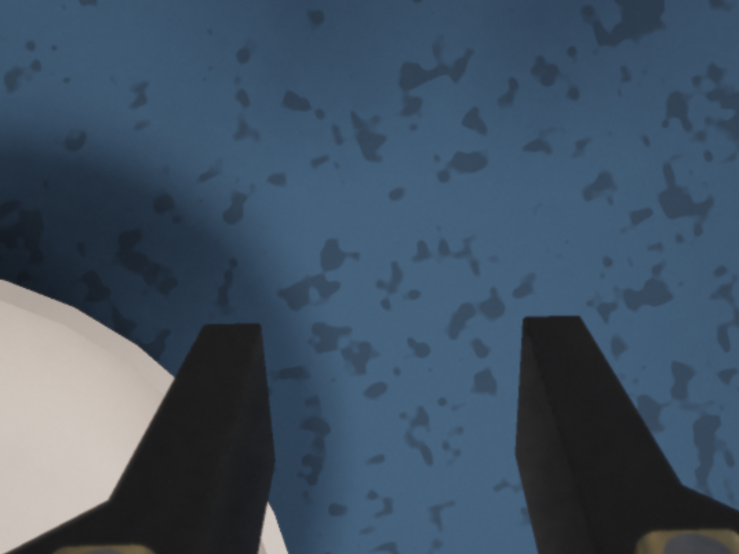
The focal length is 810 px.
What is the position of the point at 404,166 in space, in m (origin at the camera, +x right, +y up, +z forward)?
(0.007, 0.021, 0.151)

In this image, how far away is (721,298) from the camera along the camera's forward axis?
150 mm

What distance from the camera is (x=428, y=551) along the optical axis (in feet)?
0.507

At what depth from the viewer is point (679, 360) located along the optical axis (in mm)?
151

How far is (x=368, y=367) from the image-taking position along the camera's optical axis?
15.3 cm

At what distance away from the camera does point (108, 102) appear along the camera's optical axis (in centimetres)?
15.2

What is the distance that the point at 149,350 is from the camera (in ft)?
0.504

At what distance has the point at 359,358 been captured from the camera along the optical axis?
153mm

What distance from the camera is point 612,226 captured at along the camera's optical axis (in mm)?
150

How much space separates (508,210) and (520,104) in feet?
0.065

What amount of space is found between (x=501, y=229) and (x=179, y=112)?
0.064 metres

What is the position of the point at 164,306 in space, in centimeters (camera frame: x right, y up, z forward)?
(-3.8, -0.6, 15.3)

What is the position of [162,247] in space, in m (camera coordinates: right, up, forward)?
(-0.039, 0.006, 0.153)

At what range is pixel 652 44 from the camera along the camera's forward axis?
148mm
